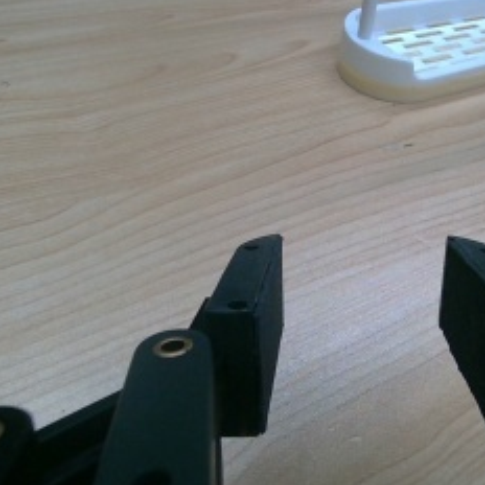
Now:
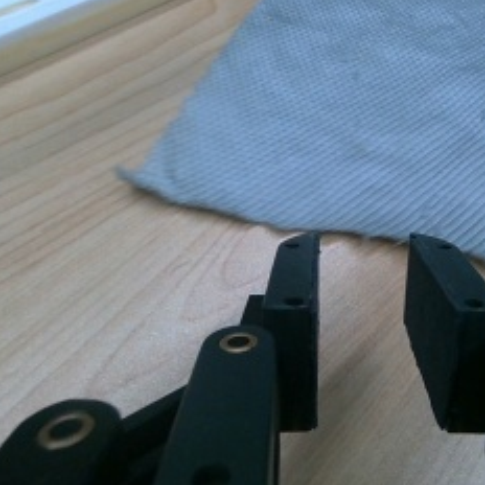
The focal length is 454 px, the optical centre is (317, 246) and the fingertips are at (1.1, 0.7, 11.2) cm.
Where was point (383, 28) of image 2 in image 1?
out of view
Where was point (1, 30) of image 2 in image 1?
[440, 72]
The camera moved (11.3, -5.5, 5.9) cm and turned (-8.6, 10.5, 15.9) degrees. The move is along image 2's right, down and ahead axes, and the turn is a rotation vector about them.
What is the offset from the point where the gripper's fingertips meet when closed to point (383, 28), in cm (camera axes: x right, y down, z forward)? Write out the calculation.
In image 1: out of view, so can't triangulate
Estimated depth ~ 21.8 cm
Right of the camera = (x - centre x) * depth / focal length = (383 - 317) * 21.8 / 454 = 3.2 cm
Down from the camera = (y - centre y) * depth / focal length = (28 - 246) * 21.8 / 454 = -10.5 cm
From the fingertips = (right, down, depth) - fingertips = (3.2, -10.5, 21.8) - (1.1, 0.7, 11.2) = (2.1, -11.2, 10.6) cm
If I closed now, would that point be between the fingertips? no
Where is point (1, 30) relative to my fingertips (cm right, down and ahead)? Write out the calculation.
In image 1: (440, 72)
Lens distortion: small
Corrected for the turn = (440, 72) rotated by (8.6, -10.5, -15.9) degrees = (297, -23)
Parallax in x = 297 - 1 = 296 px
Pixels from centre = 297 - 317 = -20 px
Depth = (focal length * move right - pixels from centre * move ahead) / parallax = (454 * 11.3 - (-20) * 5.9) / 296 = (5130.2 - (-118)) / 296 = 5248.2 / 296 = 17.7 cm
Right of the camera ~ -12.5 cm
Down from the camera ~ -8.5 cm
From the fingertips = (right, down, depth) - fingertips = (-12.5, -8.5, 17.7) - (1.1, 0.7, 11.2) = (-13.6, -9.2, 6.5) cm
If I closed now, would that point be between the fingertips? no
